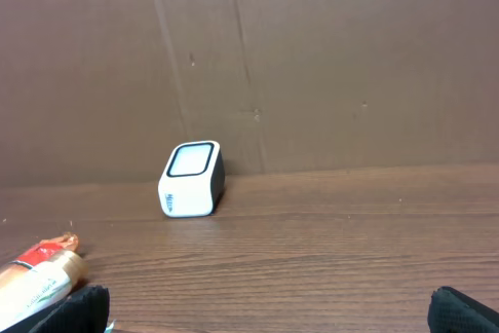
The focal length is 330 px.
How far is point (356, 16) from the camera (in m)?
0.51
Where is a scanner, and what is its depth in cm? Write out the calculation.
Pixel: (193, 180)
Endpoints: (160, 179), (224, 179)
Size in the image = 224 - 160 = 64 px
Actual size ~ 10.6 cm
Distance = focal length * actual size / size in the image = 330 * 10.6 / 64 = 54.7 cm
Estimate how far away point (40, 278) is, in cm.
37.2
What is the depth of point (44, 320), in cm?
7.1
